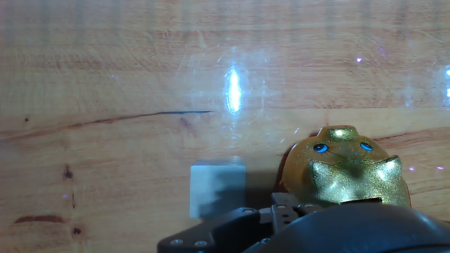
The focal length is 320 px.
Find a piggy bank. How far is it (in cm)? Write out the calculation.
Position in the image: (341, 171)
Opposite edges: (285, 166), (401, 166)
Size in the image = 401 - 285 = 116 px
Physical size ≈ 11.0 cm
Depth = focal length · physical size / size in the image = 320 · 11.0 / 116 = 30.3 cm
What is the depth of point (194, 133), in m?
0.406
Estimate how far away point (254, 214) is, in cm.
13.6
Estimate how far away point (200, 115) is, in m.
0.406
